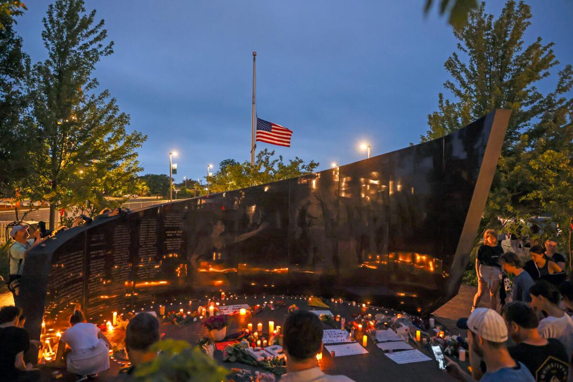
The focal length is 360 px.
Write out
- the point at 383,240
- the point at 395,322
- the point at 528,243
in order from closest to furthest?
1. the point at 395,322
2. the point at 383,240
3. the point at 528,243

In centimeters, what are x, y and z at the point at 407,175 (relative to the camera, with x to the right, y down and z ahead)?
(317, -42, 938)

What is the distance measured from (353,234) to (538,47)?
42.5ft

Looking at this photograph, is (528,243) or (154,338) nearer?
(154,338)

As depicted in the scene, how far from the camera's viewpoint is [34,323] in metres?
5.85

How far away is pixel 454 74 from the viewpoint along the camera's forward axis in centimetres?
1798

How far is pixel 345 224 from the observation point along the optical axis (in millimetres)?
10602

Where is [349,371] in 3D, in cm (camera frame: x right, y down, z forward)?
(106, 303, 600)

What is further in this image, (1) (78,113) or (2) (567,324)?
(1) (78,113)

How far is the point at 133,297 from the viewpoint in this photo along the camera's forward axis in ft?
30.9

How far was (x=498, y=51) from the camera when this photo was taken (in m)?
16.4

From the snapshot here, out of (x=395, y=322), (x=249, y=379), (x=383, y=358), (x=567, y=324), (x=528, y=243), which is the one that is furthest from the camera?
(x=528, y=243)

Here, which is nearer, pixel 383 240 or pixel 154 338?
pixel 154 338

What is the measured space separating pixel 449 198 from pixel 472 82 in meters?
11.7

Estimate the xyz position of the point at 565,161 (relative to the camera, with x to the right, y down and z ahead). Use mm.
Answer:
(9271, -991, 11891)

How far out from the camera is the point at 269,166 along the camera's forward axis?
20.1 meters

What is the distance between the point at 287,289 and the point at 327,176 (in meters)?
3.74

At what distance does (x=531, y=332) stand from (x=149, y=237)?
8.90 metres

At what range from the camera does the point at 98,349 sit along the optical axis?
5465 mm

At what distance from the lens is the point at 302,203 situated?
11.2m

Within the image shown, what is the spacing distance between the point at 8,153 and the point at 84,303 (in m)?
8.32

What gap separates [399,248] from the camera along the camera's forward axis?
955 centimetres

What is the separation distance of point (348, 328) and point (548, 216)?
1191 cm
